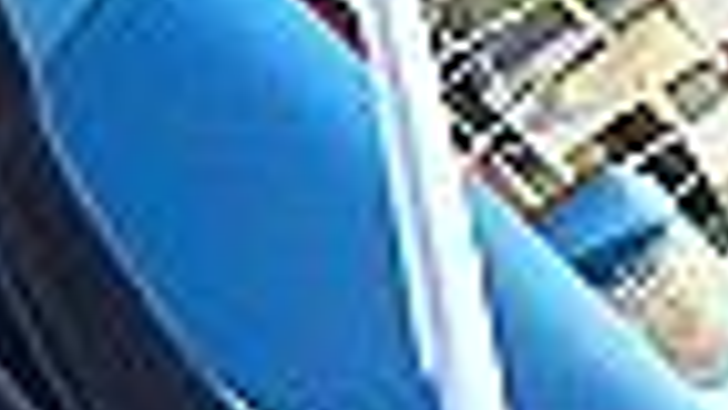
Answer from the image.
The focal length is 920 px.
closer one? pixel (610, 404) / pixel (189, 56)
pixel (189, 56)

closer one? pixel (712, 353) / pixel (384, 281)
pixel (384, 281)

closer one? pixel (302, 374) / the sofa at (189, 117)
the sofa at (189, 117)

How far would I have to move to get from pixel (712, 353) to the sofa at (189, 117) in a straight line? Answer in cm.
roughly 153.0 centimetres

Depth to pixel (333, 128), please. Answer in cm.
roughly 86.0 centimetres

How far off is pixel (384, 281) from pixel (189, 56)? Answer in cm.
roughly 30.4 centimetres

